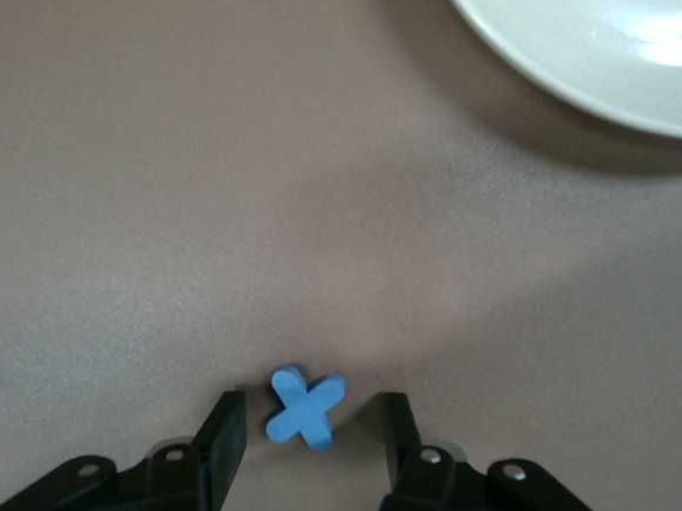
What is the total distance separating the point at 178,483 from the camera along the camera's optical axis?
0.327 feet

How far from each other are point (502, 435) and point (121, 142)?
6.45 inches

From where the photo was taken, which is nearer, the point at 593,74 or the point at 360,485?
the point at 593,74

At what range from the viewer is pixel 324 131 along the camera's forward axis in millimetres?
153

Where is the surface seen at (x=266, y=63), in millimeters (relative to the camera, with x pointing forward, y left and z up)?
(154, 25, 65)

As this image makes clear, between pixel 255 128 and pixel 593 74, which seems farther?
pixel 255 128

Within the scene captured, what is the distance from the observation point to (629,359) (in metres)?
0.151

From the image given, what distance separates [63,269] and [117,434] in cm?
6.0

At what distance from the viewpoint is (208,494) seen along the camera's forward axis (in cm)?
12.0

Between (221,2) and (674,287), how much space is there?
181mm

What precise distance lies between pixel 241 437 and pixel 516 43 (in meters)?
0.148

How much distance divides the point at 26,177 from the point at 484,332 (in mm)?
166

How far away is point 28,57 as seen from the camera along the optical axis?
15.6 cm

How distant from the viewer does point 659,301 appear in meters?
0.151

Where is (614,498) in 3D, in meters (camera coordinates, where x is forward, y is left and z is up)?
(0.151, -0.092, -0.082)

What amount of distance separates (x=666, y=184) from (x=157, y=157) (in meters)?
0.172

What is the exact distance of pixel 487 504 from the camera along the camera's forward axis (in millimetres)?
103

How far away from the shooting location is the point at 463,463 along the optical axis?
122mm

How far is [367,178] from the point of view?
0.153 meters

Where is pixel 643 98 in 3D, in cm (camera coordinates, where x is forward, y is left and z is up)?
(13.1, -8.8, 4.5)
